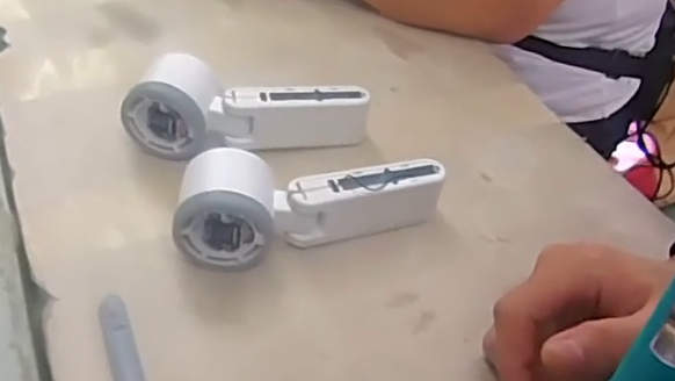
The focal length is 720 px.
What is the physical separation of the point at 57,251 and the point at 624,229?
357mm

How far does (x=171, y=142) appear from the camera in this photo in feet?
1.626

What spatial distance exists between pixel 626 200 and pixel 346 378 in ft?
0.811

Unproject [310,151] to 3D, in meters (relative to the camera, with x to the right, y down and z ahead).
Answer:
(-0.020, -0.028, 0.517)

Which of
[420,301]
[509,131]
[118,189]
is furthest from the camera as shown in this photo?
[509,131]

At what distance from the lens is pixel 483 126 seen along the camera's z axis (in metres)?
0.535

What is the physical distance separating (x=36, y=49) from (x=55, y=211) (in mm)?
195

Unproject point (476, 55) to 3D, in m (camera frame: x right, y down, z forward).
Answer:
(0.122, -0.119, 0.629)

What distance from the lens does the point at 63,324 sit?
1.277 feet

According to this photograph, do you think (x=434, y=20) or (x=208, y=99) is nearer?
(x=208, y=99)

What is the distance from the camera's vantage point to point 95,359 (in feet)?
1.240

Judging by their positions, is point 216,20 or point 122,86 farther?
point 216,20

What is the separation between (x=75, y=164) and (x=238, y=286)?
0.155 meters

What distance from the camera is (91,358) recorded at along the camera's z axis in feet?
1.239

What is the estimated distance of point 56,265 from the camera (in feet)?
1.365

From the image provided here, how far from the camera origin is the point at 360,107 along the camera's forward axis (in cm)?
50.1

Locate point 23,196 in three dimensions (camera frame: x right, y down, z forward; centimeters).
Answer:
(-20.1, 0.4, 45.9)

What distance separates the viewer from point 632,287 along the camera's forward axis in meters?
0.337

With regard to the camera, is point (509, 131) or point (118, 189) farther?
point (509, 131)

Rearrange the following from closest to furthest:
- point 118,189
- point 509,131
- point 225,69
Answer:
point 118,189, point 509,131, point 225,69

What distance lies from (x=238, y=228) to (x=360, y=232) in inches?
3.11

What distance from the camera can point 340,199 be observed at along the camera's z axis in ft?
1.384

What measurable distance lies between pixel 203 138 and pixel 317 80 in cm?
13.6
